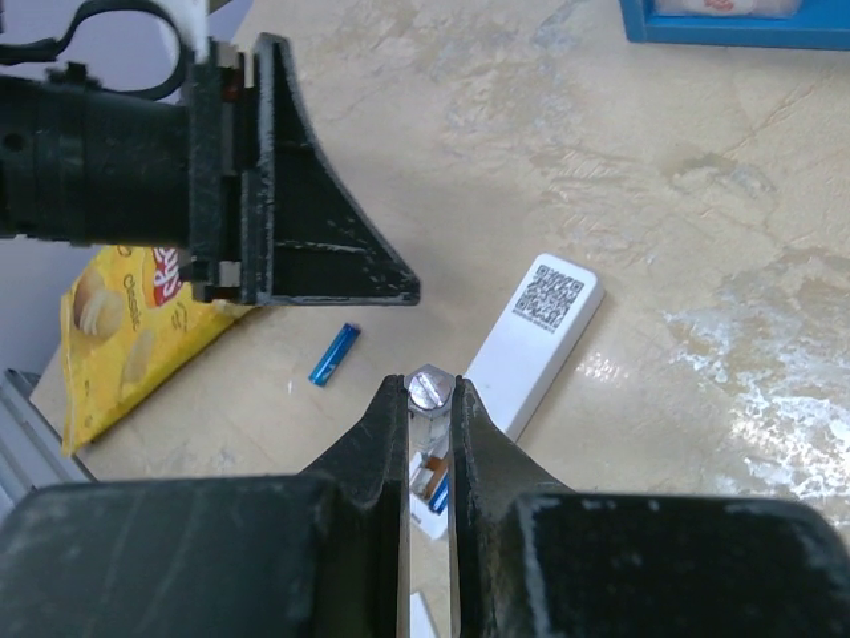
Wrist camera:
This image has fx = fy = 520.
Looking at the picture, what's the actual width of the QR label (m)? -> Something like 0.024m.
Looking at this photo, is the QR label or the blue battery near (349, 332) farther from where the picture was taken? -> The farther one is the blue battery.
